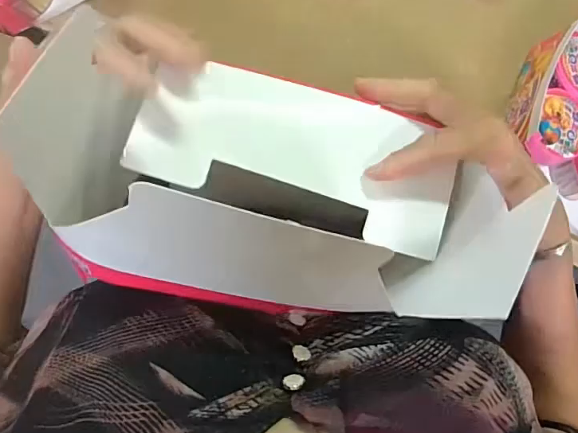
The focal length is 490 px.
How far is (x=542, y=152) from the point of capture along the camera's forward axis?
1.208 ft

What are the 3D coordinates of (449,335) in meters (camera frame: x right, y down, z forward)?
(0.082, 0.062, 0.238)

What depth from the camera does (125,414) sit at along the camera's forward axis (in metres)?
0.184

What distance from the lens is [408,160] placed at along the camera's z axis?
0.276 m

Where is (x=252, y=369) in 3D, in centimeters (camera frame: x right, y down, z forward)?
(-1.6, 7.3, 22.5)

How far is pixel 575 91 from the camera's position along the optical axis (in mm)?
371

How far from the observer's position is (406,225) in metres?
0.289

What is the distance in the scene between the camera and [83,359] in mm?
201

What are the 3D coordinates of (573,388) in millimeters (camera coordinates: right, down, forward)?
(220, 139, 318)

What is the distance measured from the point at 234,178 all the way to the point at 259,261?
0.162 ft

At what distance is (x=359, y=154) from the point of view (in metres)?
0.288

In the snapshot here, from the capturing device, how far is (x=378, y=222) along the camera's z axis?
0.291 m

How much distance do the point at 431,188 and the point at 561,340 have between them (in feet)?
0.506

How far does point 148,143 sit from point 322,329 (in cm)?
13.6

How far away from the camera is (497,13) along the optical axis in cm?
44.9
